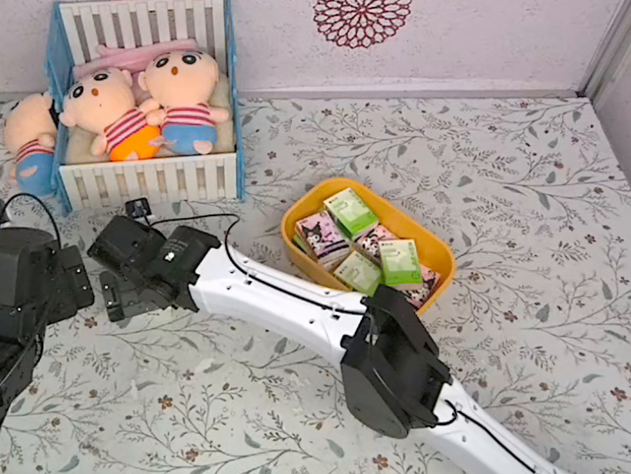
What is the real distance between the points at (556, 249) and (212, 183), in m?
0.550
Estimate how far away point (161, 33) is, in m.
1.142
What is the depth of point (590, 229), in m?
1.056
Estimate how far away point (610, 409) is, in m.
0.874
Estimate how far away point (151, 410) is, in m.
0.875
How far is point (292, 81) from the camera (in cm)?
128.0
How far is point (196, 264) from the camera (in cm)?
68.9
